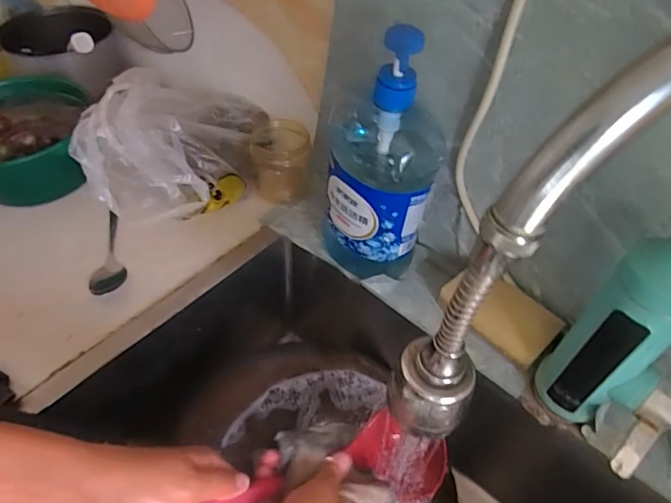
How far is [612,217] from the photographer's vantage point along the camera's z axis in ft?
1.394

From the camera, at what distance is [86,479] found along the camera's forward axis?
0.941 ft

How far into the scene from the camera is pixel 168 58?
71.8 cm

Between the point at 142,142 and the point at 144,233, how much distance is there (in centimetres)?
10.9

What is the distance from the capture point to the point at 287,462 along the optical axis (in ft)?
1.220

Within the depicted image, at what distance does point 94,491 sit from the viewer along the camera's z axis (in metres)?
0.286

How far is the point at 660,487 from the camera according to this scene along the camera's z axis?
42.9cm

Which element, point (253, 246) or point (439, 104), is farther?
point (253, 246)

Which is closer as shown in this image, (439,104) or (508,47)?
(508,47)

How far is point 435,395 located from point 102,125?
44.4 centimetres

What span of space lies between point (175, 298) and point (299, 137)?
0.253 meters

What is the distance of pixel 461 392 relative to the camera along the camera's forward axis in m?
0.276

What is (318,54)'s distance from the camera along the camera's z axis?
21.49 inches

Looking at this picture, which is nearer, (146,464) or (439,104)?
(146,464)

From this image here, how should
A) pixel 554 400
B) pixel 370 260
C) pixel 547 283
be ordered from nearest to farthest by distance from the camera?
pixel 554 400 → pixel 547 283 → pixel 370 260

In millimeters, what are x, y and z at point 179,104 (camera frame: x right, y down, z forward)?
(-190, -179, 604)

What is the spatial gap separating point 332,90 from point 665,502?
0.507 meters

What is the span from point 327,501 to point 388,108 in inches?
12.24

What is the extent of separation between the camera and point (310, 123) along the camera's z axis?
0.623 metres

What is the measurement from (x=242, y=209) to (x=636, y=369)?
46.0cm

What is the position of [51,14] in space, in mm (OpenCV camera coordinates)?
(-455, -381, 795)

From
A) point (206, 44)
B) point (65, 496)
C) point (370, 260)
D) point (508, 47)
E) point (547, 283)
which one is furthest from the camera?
point (206, 44)

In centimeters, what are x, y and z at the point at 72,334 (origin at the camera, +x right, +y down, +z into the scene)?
(-27.0, 8.5, 50.8)
